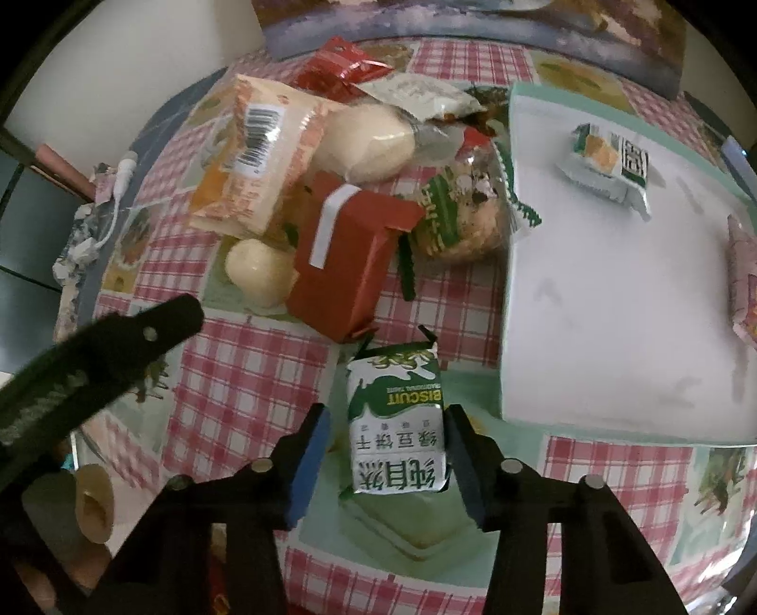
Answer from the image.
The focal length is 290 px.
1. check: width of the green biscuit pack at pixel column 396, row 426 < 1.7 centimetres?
No.
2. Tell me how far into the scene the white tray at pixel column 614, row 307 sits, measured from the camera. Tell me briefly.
About 12.4 centimetres from the camera.
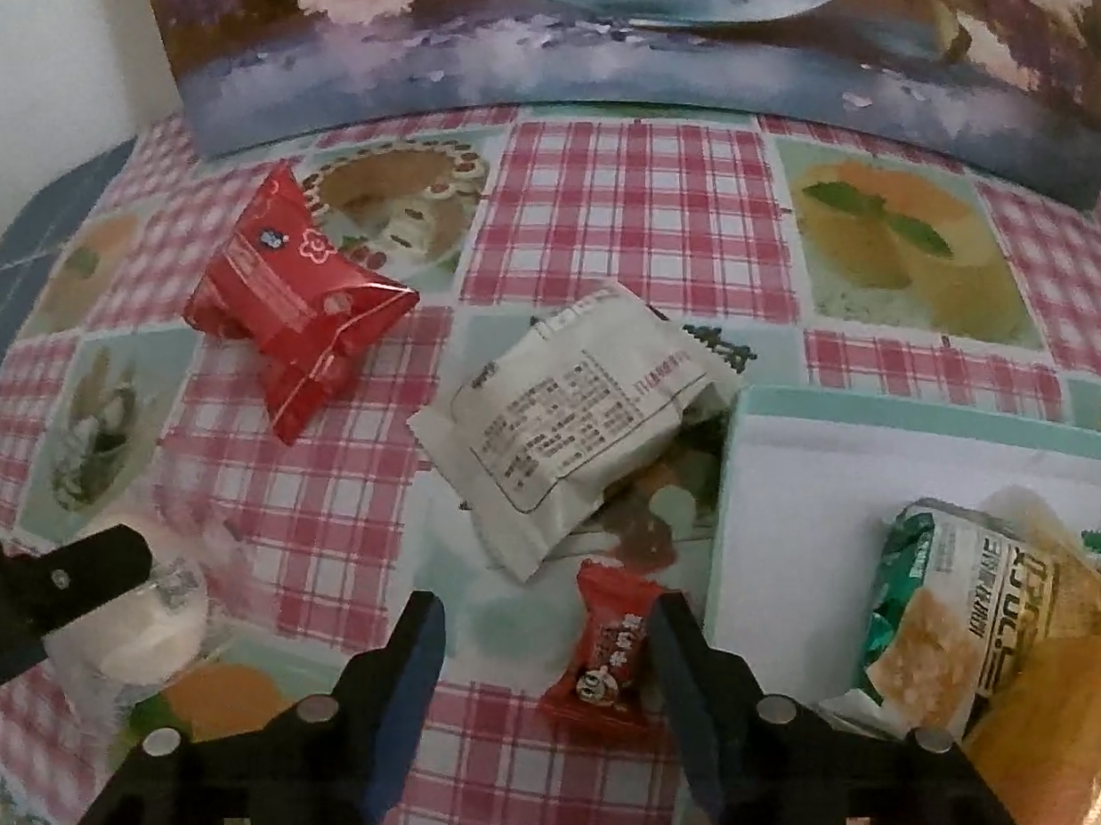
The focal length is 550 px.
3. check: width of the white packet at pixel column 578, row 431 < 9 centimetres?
Yes.
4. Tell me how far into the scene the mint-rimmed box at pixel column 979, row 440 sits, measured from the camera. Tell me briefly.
About 12.9 centimetres from the camera.
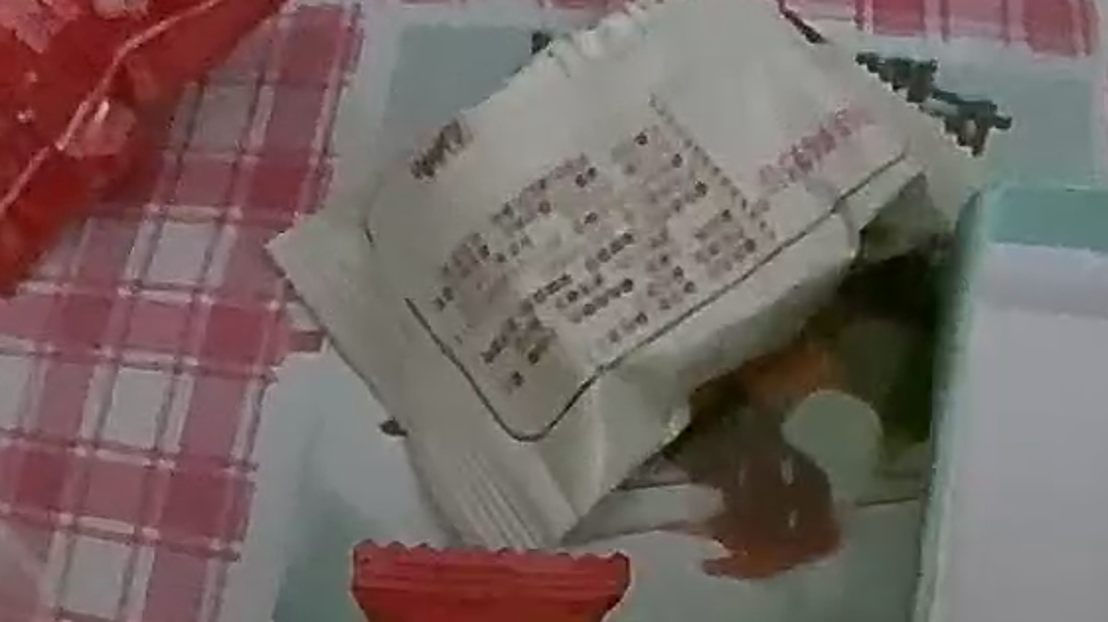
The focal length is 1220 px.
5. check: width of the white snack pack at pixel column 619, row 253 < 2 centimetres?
No.
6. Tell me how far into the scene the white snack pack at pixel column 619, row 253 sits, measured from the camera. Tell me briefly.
About 15.7 centimetres from the camera.
